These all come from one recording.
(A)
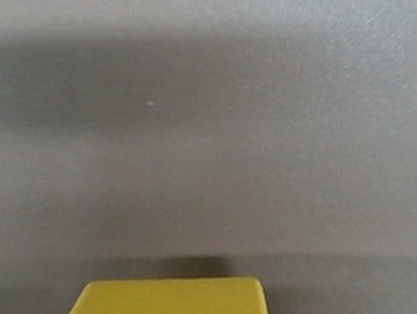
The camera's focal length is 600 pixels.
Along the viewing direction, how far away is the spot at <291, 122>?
~180 mm
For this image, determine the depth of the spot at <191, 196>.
~186 mm
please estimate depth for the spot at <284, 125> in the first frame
~180 mm
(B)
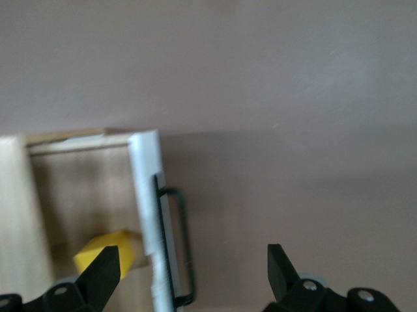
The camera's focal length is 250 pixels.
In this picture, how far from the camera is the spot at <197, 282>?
~505 mm
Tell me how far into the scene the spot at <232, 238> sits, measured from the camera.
~485 mm
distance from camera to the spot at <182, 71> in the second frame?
~443 mm
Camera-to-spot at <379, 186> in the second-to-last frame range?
~182 mm
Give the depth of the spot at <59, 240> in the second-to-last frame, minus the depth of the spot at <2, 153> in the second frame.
-74 mm
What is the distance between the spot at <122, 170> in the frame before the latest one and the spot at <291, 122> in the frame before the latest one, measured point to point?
~54 mm
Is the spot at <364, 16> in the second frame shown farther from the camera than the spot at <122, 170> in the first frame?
yes
